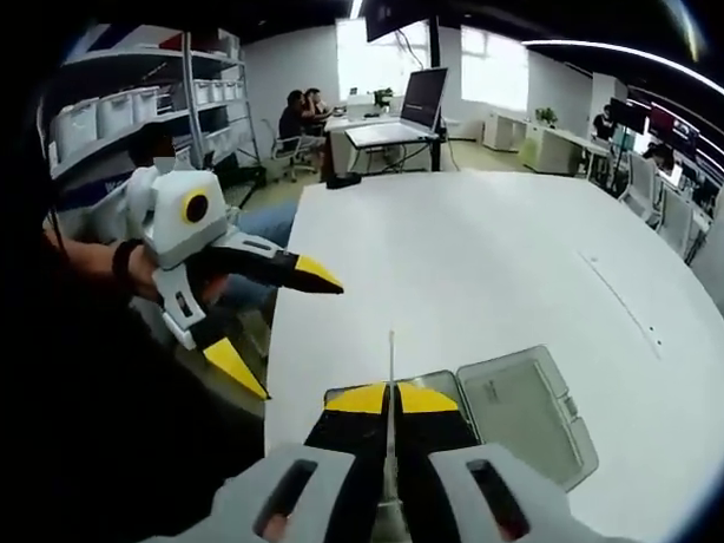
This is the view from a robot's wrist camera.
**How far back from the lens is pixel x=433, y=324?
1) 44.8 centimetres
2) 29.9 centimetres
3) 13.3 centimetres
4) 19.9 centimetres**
2

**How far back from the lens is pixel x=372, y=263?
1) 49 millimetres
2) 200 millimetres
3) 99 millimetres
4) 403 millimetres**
4

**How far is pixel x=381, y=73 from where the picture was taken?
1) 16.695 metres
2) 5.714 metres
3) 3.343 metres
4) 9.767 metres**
3

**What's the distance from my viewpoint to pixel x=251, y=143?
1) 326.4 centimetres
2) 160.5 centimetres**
1

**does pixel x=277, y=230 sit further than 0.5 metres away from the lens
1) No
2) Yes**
2

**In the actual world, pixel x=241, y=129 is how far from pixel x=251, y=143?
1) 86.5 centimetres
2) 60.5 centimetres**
2

